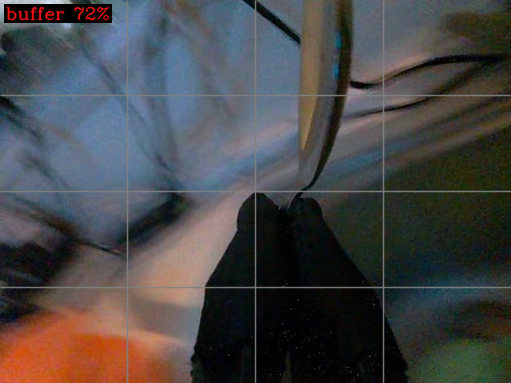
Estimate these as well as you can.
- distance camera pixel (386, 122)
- 337 mm
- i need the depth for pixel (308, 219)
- 82 mm
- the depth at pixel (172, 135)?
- 426 mm
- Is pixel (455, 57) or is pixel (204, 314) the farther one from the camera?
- pixel (455, 57)
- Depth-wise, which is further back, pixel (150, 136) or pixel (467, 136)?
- pixel (150, 136)
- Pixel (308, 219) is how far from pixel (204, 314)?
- 34 mm
